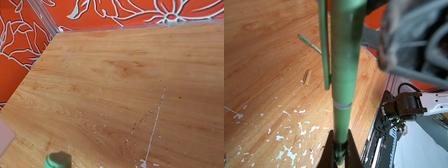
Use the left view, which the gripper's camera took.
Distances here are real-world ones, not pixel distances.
[INFO] distance from pixel 183,110 to pixel 177,22: 28.8 cm
[INFO] 3D distance between pixel 160,58 and pixel 180,78: 7.9 cm
[INFO] pixel 180,78 camera range: 48.9 cm
